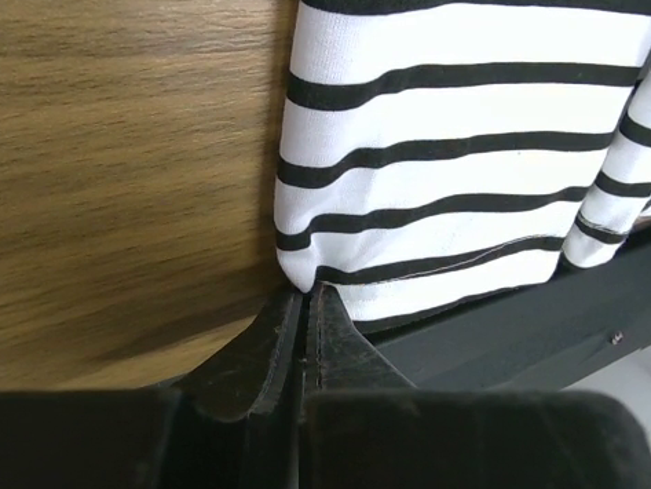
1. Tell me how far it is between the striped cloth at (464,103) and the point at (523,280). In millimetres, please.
86
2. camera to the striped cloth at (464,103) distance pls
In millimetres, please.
125
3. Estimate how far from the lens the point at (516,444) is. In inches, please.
1.3
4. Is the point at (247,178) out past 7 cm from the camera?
yes
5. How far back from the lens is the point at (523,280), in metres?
0.188
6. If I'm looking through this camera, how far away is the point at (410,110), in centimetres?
11.9
